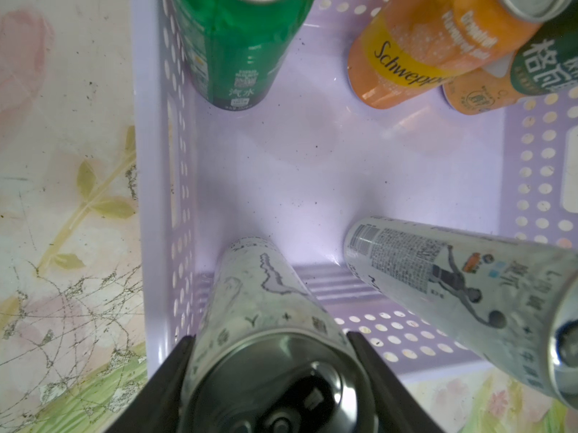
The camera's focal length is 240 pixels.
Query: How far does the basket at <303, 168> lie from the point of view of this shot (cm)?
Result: 21.3
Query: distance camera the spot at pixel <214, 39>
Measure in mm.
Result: 100
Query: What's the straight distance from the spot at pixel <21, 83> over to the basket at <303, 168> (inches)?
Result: 8.4
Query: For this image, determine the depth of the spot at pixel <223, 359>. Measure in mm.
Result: 63
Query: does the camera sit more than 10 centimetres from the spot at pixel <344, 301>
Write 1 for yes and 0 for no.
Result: 1
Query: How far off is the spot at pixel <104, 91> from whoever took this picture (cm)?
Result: 16.9
